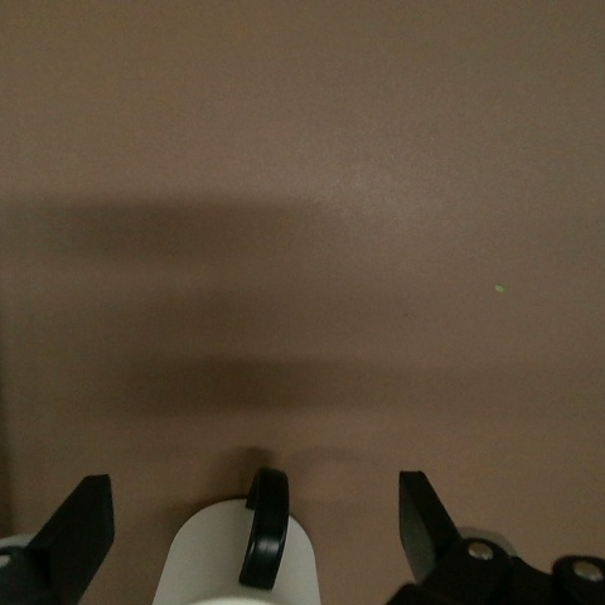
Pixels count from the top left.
What lateral and vertical jog brings the TCP onto the line toward the handle at (266, 527)? Answer in a sentence. Aiming the tool tip at the handle at (266, 527) without moving forward requires 0.1 inches to the right and 1.8 inches down.
Distance from the jaw tips to the handle at (266, 527) along the approach axis? Answer in a sentence. Projected onto the approach axis, the distance from the fingertips to the handle at (266, 527) comes to 1.8 inches.
